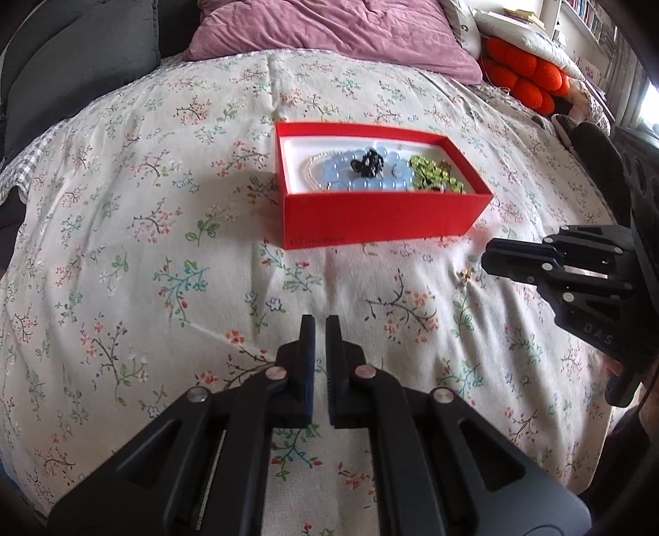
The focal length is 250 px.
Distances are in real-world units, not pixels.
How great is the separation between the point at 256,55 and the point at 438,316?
498mm

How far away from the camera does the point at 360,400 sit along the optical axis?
2.81 inches

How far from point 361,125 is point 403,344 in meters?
0.18

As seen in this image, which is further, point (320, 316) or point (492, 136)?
point (492, 136)

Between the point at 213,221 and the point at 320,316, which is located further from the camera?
the point at 213,221

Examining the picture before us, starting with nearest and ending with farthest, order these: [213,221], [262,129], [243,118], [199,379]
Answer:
[199,379], [213,221], [262,129], [243,118]

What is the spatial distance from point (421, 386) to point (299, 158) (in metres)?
0.19

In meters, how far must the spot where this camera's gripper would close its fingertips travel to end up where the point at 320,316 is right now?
0.03

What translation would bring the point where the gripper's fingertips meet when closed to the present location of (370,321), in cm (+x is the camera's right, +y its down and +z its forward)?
(3.5, 0.7, 3.3)

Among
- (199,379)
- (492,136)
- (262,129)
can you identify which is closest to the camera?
(199,379)

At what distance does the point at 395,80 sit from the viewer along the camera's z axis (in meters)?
0.35

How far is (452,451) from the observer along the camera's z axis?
44 millimetres

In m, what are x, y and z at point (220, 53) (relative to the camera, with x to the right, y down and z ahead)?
(-0.223, -0.470, 0.403)

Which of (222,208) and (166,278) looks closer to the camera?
(166,278)

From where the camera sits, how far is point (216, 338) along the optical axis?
5.64 inches

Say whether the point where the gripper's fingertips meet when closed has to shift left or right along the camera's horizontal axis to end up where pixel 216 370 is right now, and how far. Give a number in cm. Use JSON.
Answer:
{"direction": "left", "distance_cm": 6.1}

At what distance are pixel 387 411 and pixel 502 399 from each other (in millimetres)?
156

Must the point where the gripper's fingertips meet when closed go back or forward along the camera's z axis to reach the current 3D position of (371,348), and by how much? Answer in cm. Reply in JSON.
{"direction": "forward", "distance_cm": 2.5}

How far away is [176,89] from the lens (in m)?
0.29

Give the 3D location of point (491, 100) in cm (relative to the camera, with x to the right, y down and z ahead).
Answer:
(46.6, -42.8, 46.1)

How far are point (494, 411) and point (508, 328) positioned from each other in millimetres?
73

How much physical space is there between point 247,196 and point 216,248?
0.06 metres

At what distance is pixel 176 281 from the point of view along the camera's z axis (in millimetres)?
160

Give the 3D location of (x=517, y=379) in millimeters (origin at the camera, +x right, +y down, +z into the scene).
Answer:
(164, 98, 143)

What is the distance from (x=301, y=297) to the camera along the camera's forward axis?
0.542 feet

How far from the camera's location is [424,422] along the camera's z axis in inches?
2.48

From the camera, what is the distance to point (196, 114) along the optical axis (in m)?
0.28
